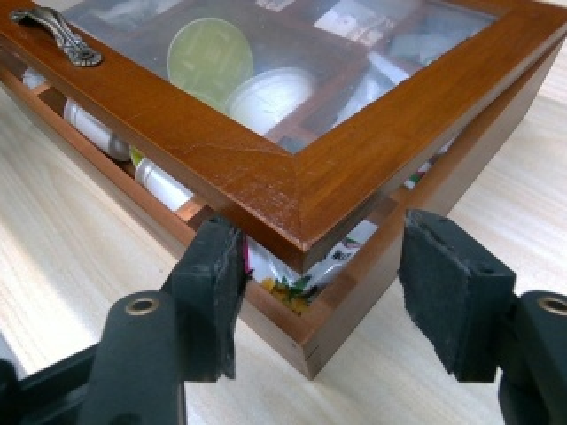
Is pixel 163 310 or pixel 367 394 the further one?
pixel 367 394

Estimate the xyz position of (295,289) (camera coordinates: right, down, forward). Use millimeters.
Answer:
(4, 28, 141)

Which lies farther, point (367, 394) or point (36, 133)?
point (36, 133)

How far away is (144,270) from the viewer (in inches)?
7.55

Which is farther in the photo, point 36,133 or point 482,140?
point 36,133

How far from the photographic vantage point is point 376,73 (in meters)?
0.175

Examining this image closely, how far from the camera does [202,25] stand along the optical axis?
0.220 meters

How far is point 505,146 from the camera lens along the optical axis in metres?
0.211

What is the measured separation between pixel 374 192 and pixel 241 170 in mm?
30

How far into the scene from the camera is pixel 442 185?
0.461ft

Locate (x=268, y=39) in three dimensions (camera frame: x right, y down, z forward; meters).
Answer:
(-0.008, -0.092, 0.204)

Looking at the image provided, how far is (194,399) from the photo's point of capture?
0.154 meters

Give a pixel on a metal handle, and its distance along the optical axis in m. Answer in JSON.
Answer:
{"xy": [57, 32], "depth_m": 0.140}

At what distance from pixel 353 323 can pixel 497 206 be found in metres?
0.099

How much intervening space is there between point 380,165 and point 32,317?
0.181 m

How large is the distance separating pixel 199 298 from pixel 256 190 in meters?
0.027

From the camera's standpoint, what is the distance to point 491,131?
162 mm

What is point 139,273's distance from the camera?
0.191m
